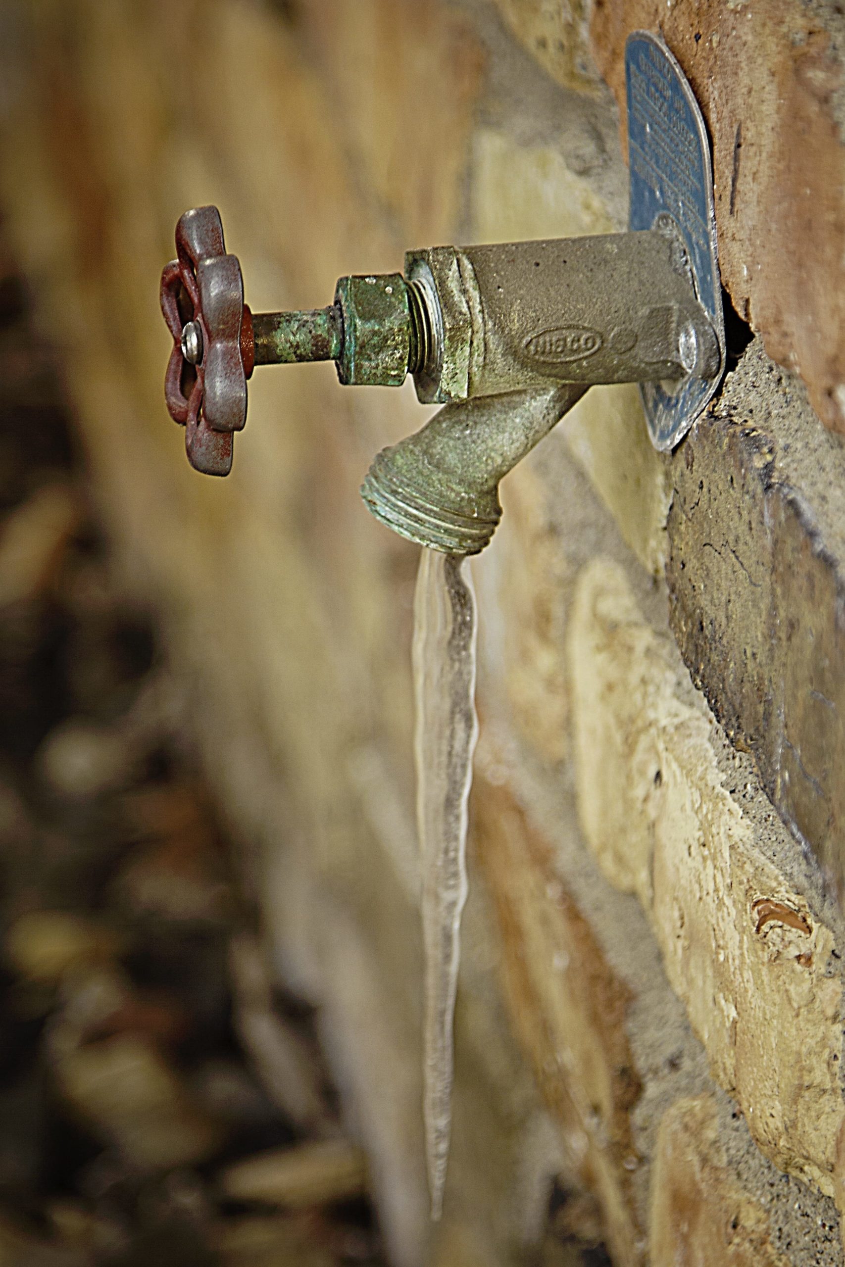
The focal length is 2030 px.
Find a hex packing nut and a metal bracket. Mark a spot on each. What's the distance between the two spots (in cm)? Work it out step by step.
Hex packing nut: pixel (374, 329), depth ≈ 40.7 cm
Metal bracket: pixel (674, 209), depth ≈ 41.7 cm
Offset across the image ≈ 6.7 cm
Depth offset = 41.7 − 40.7 = 1.0 cm
Total distance = √(offset across the image² + depth offset²) = √(6.7² + 1.0²) = 6.8 cm
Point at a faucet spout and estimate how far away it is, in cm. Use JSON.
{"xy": [460, 466], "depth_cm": 43.3}
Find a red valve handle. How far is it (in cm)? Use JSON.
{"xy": [217, 341], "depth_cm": 39.1}
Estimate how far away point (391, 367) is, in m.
0.41
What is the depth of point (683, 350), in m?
0.41
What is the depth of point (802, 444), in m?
0.38
